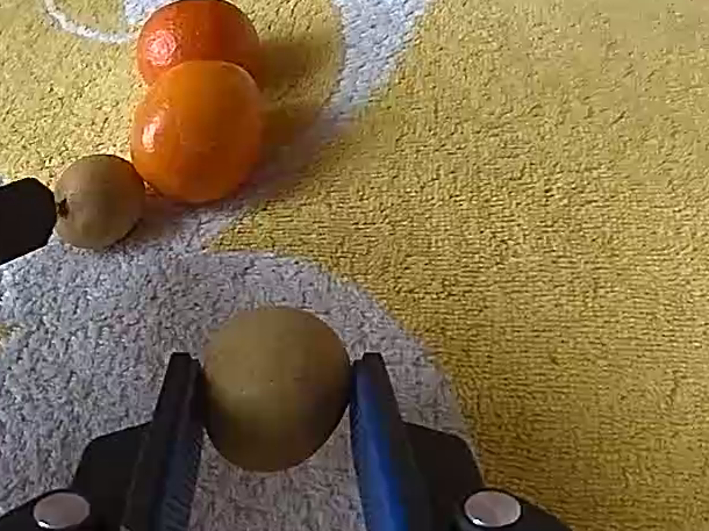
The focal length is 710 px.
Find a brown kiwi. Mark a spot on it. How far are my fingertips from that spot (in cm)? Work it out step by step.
Where the fingertips would meet: pixel (275, 395), depth ~ 12.9 cm
Brown kiwi: pixel (274, 388), depth ~ 11.1 cm
Ahead = object depth - fingertip depth = 11.1 - 12.9 = -1.8 cm
Right of the fingertips ~ 0.0 cm
Down from the fingertips ~ -0.6 cm
Total distance = sqrt(ahead**2 + right**2 + down**2) = sqrt((-1.8)**2 + 0.0**2 + (-0.6)**2) = 1.9 cm
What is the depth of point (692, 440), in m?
0.122
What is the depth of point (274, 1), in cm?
27.0
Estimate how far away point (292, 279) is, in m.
0.182
